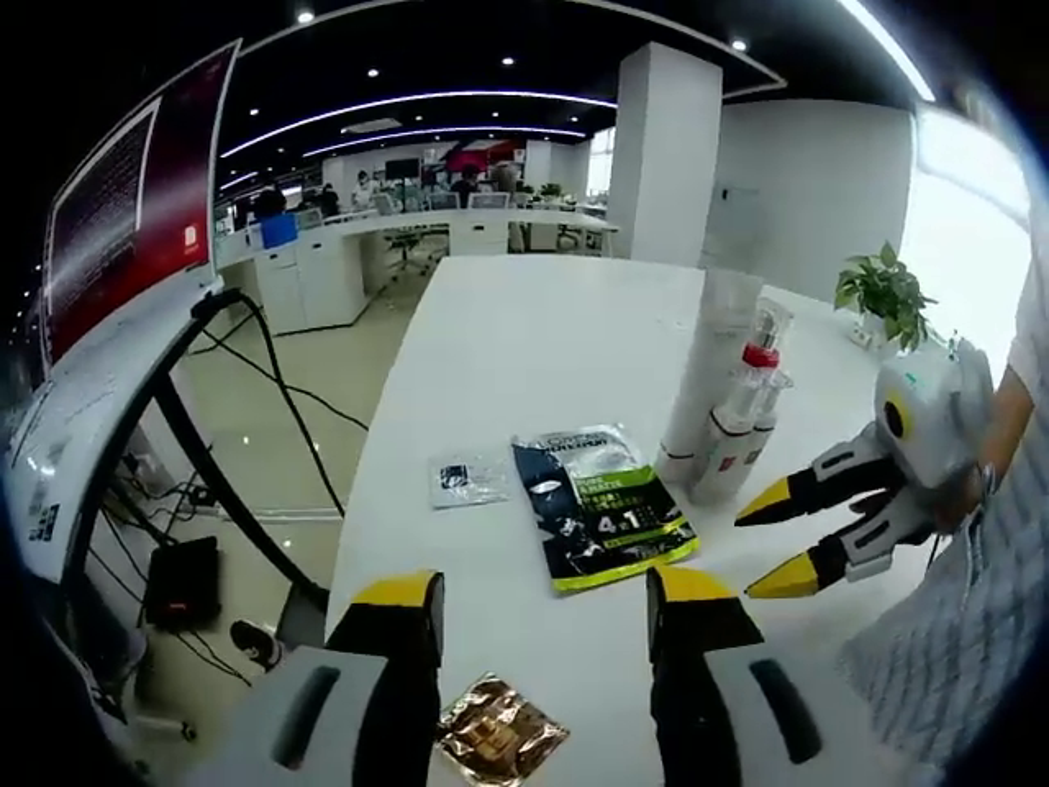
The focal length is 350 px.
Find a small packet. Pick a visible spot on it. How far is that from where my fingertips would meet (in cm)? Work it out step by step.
Where the fingertips would meet: pixel (533, 548), depth ≈ 12.4 cm
Small packet: pixel (464, 479), depth ≈ 28.1 cm
Forward = object depth − fingertip depth = 28.1 − 12.4 = 15.7 cm
Right of the fingertips ≈ -6.0 cm
Down from the fingertips ≈ 0.3 cm
Distance = √(forward² + right² + down²) = √(15.7² + (-6.0)² + 0.3²) = 16.8 cm
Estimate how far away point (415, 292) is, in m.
2.702
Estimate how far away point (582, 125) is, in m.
3.930
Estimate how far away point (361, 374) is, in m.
1.672
